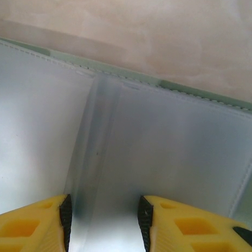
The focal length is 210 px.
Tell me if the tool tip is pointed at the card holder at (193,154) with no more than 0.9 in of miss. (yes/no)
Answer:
No.
